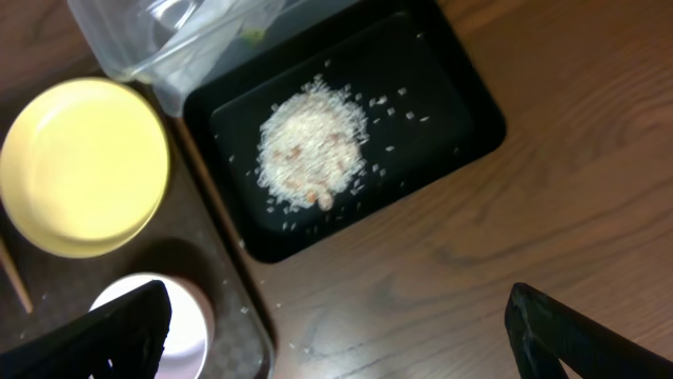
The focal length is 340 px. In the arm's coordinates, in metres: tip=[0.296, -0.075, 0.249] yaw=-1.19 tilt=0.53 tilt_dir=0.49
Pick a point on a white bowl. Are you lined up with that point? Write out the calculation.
White bowl: pixel (187, 342)
Going straight down, the gripper lands at: (350, 245)
Gap right in the picture ≈ -0.168 m
Gap up in the picture ≈ -0.102 m
Picture right, in the arm's axes = (cos(yaw), sin(yaw)) = (cos(-1.19), sin(-1.19)) = (0.372, -0.928)
Picture up, in the arm's axes = (-sin(yaw), cos(yaw)) = (0.928, 0.372)
Move = gap right * picture right + gap up * picture up = -0.168 * (0.372, -0.928) + (-0.102) * (0.928, 0.372) = (-0.157, 0.118) m
New position = tip + move = (0.296, -0.075) + (-0.157, 0.118) = (0.139, 0.043) m
Length of the move = sqrt((-0.157)^2 + 0.118^2) = 0.196 m
Lined up (within 0.02 m)? 0.196 >= 0.02, so no
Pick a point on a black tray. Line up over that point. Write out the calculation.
Black tray: pixel (386, 42)
Going straight down, the gripper lands at: (350, 245)
Gap right in the picture ≈ 0.038 m
Gap up in the picture ≈ 0.213 m
Picture right, in the arm's axes = (cos(yaw), sin(yaw)) = (cos(-1.19), sin(-1.19)) = (0.372, -0.928)
Picture up, in the arm's axes = (-sin(yaw), cos(yaw)) = (0.928, 0.372)
Move = gap right * picture right + gap up * picture up = 0.038 * (0.372, -0.928) + 0.213 * (0.928, 0.372) = (0.212, 0.044) m
New position = tip + move = (0.296, -0.075) + (0.212, 0.044) = (0.508, -0.031) m
Length of the move = sqrt(0.212^2 + 0.044^2) = 0.217 m
Lined up before the move (within 0.02 m)? 0.217 >= 0.02, so no
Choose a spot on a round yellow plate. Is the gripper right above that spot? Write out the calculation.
Round yellow plate: pixel (85, 156)
Going straight down, the gripper lands at: (350, 245)
Gap right in the picture ≈ -0.291 m
Gap up in the picture ≈ 0.093 m
Picture right, in the arm's axes = (cos(yaw), sin(yaw)) = (cos(-1.19), sin(-1.19)) = (0.372, -0.928)
Picture up, in the arm's axes = (-sin(yaw), cos(yaw)) = (0.928, 0.372)
Move = gap right * picture right + gap up * picture up = -0.291 * (0.372, -0.928) + 0.093 * (0.928, 0.372) = (-0.022, 0.305) m
New position = tip + move = (0.296, -0.075) + (-0.022, 0.305) = (0.274, 0.230) m
Length of the move = sqrt((-0.022)^2 + 0.305^2) = 0.306 m
Lined up (within 0.02 m)? 0.306 >= 0.02, so no
